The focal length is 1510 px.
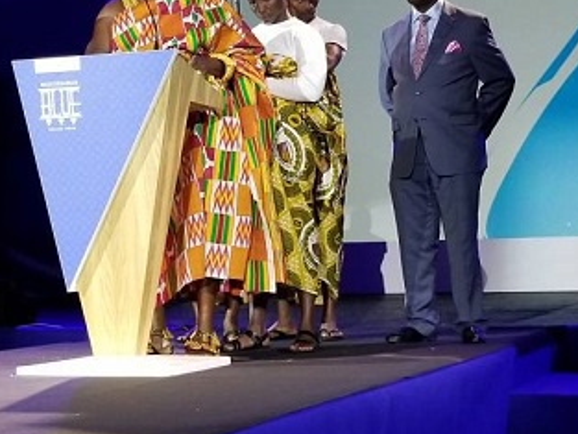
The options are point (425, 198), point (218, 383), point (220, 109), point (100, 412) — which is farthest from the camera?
point (425, 198)

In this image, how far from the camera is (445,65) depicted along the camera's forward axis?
5493mm

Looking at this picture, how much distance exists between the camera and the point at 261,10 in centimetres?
600

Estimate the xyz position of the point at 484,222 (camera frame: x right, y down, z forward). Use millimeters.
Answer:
(1238, 35, 9553)

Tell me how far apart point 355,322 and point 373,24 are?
9.75 ft

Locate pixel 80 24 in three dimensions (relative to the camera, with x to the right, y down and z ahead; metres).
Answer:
(-1.50, -1.38, 10.86)

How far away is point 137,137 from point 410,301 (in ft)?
5.44

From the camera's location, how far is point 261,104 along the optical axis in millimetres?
5065

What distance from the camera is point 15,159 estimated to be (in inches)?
436

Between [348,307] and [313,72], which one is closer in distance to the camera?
[313,72]

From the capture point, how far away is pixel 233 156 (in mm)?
4944

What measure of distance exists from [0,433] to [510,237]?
6.74 m

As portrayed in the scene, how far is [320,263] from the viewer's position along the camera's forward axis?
20.5 feet

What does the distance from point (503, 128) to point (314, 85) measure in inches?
157

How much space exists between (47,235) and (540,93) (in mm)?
3749

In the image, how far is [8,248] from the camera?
1101 centimetres

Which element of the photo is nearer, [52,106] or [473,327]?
[52,106]

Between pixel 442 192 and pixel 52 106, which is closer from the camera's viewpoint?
pixel 52 106

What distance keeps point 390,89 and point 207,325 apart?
4.52 ft

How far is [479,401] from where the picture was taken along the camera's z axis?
463cm

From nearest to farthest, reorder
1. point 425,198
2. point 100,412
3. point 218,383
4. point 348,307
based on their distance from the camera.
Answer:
point 100,412 → point 218,383 → point 425,198 → point 348,307

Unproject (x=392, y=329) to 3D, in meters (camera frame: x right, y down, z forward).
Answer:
(0.45, 0.49, 6.64)

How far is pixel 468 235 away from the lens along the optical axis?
5.49 meters
